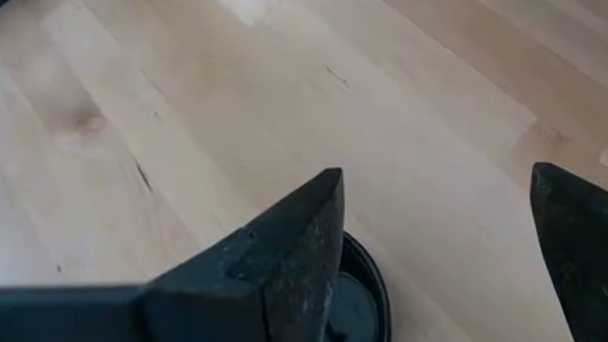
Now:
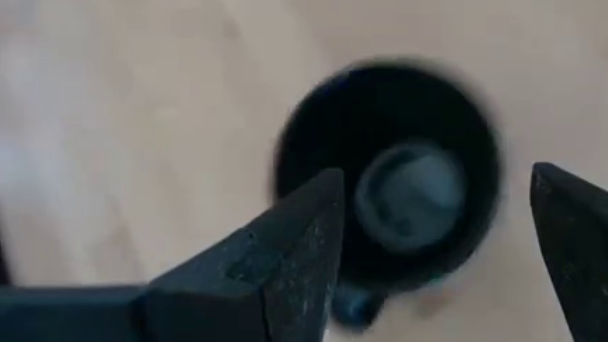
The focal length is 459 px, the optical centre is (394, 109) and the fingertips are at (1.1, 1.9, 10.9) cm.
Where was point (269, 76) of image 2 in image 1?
[181, 217]
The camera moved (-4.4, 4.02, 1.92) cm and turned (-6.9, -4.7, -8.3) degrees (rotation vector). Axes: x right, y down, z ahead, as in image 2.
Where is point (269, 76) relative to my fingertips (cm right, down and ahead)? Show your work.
Match in image 1: (181, 217)
Lens distortion: small
With the camera's turn undone = (181, 217) rotated by (6.9, 4.7, 8.3) degrees = (220, 130)
Shift in y = 130 - 76 = 54 px
Pixels from centre = 130 - 109 = 21 px
Depth = (focal length * move down - pixels from centre * move ahead) / shift = (459 * 4.02 - 21 * 1.92) / 54 = (1845.18 - 40.32) / 54 = 1804.86 / 54 = 33.4 cm
Right of the camera = (x - centre x) * depth / focal length = (269 - 394) * 33.4 / 459 = -9.1 cm
Down from the camera = (y - centre y) * depth / focal length = (76 - 109) * 33.4 / 459 = -2.4 cm
From the fingertips = (right, down, depth) - fingertips = (-9.1, -2.4, 33.4) - (1.1, 1.9, 10.9) = (-10.2, -4.3, 22.5) cm
Between the fingers? no
